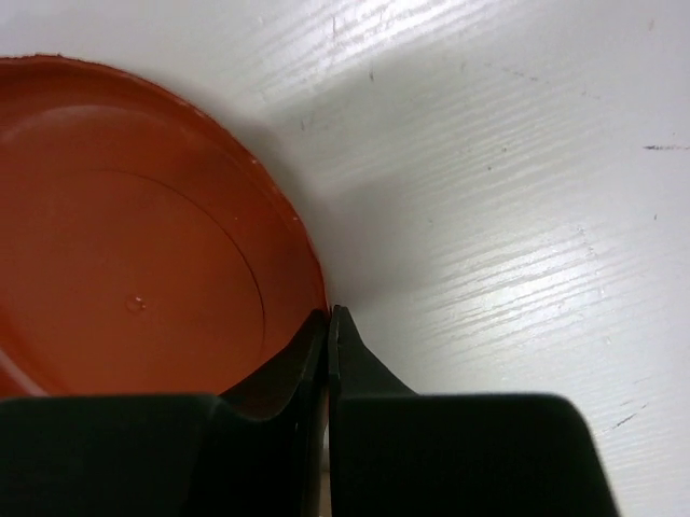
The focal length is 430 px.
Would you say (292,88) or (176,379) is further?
(176,379)

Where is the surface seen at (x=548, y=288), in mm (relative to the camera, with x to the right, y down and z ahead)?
(72, 9, 151)

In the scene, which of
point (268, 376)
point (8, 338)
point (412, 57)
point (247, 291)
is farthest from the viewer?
point (8, 338)

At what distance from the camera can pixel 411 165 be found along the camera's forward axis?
13.9 cm

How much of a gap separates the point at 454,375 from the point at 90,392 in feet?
0.52

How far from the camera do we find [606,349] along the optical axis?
0.519 feet

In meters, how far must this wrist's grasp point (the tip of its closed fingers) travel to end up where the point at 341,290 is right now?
0.01

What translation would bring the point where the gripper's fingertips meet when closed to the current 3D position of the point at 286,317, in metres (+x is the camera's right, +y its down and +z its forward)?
(-0.018, 0.002, 0.011)

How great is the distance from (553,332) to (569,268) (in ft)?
0.09

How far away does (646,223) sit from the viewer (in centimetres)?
14.0

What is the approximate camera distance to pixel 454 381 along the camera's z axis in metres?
0.17

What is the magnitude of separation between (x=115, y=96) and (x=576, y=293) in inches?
6.66

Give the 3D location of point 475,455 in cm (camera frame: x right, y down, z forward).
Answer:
(0.9, 1.4, 3.0)

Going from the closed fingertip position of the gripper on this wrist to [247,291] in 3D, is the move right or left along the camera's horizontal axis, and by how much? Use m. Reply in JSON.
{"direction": "left", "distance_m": 0.031}

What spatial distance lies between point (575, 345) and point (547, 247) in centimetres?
4.2

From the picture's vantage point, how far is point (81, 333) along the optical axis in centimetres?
17.4

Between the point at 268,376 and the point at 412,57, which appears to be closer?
the point at 268,376

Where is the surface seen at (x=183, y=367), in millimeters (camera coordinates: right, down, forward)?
(-67, 44, 174)

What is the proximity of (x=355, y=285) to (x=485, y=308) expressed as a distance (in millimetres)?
49

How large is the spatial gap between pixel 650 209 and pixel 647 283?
0.03 m

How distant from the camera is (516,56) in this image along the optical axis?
124mm

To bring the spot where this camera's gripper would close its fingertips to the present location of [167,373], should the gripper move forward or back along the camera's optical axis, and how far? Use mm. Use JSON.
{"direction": "forward", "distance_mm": 27}

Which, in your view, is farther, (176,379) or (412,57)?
(176,379)

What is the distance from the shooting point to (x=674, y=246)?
0.14 metres

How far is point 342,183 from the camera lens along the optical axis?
14.4 centimetres

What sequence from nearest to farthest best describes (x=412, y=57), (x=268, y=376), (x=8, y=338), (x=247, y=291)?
(x=268, y=376)
(x=412, y=57)
(x=247, y=291)
(x=8, y=338)

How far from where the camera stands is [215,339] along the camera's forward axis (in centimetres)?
16.7
